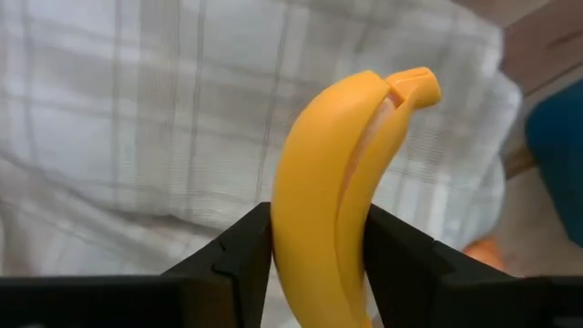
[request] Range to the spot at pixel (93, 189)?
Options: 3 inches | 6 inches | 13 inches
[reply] 6 inches
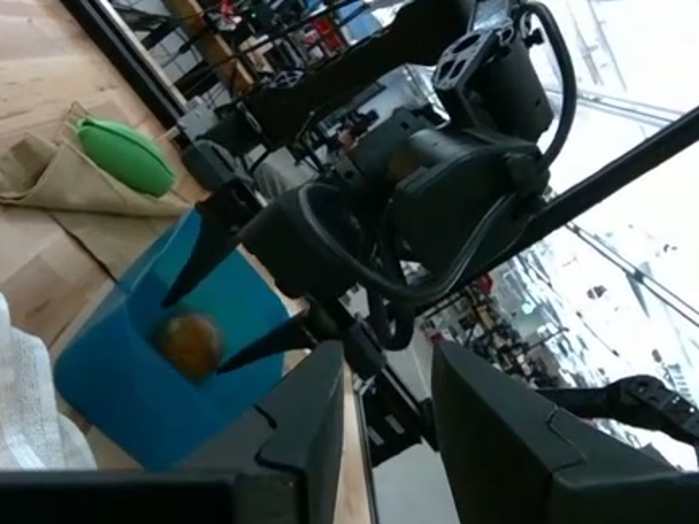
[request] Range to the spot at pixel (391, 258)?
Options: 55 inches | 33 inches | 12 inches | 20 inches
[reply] 12 inches
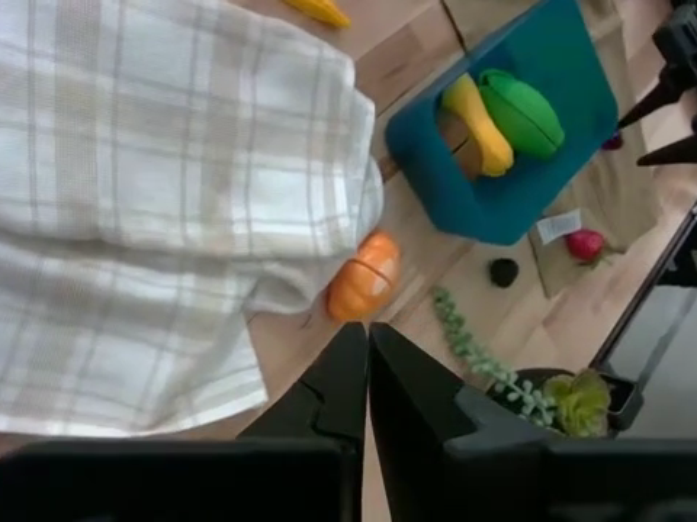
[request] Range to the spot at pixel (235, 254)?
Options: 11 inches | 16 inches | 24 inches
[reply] 11 inches
